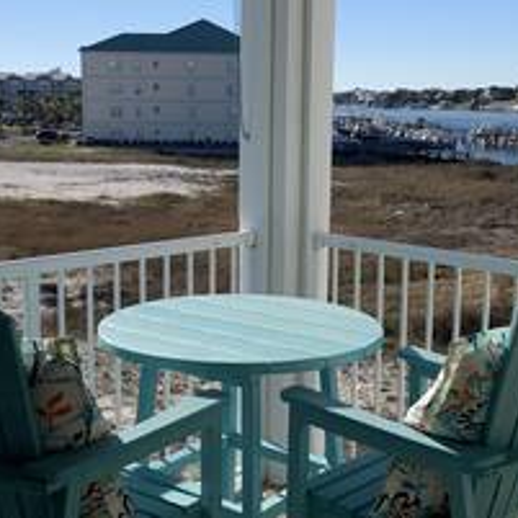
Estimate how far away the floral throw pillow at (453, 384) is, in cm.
216.8
